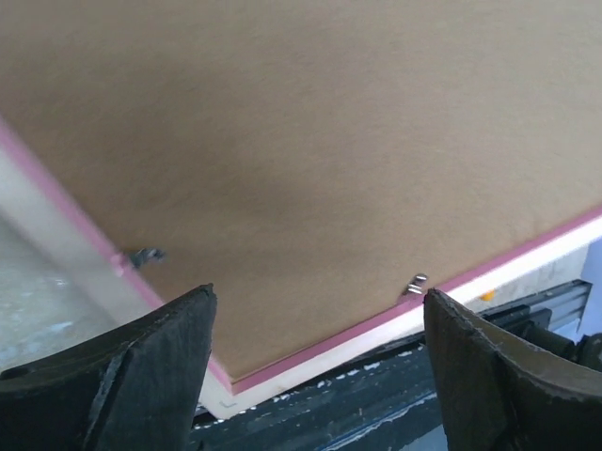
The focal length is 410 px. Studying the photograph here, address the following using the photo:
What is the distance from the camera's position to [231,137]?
0.557 ft

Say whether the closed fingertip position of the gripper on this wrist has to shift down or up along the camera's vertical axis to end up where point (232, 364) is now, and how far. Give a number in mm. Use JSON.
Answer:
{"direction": "down", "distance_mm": 47}

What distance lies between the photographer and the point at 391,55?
16.7 cm

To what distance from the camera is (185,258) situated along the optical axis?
184 mm

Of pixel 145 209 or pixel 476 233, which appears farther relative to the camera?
pixel 476 233

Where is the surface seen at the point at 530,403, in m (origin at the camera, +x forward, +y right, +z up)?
(0.062, 0.038, -0.029)

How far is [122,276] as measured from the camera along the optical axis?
178 mm

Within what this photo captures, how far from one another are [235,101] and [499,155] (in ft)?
0.422

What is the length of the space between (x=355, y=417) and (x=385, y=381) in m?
0.041

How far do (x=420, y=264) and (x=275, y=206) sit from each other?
8.4 cm

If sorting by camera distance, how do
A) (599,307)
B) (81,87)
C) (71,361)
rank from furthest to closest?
(599,307), (81,87), (71,361)

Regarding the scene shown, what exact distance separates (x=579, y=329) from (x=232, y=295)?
78.4 cm

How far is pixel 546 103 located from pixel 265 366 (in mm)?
195

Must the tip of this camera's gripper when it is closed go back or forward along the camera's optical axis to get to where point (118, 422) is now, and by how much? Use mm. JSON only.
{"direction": "back", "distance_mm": 64}

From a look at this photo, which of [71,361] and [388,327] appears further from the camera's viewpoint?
[388,327]

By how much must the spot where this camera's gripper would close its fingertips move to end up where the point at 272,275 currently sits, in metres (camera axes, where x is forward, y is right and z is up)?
(0.052, -0.021, 0.001)

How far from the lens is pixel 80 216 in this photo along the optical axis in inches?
6.65

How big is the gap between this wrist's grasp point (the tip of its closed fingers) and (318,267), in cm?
5.5

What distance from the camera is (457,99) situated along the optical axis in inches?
7.06

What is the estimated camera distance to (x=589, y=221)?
8.21 inches

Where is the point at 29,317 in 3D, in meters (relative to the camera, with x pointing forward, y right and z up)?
(0.174, -0.109, -0.037)

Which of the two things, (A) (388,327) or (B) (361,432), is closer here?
(A) (388,327)

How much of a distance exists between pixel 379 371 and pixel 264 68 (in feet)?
0.901

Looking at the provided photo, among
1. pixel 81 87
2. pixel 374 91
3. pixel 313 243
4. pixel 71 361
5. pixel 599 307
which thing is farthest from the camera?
pixel 599 307

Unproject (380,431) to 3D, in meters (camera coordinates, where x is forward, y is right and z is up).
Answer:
(0.363, 0.074, -0.190)

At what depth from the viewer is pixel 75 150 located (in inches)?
6.22

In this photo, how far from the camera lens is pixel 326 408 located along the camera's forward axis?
1.022 ft
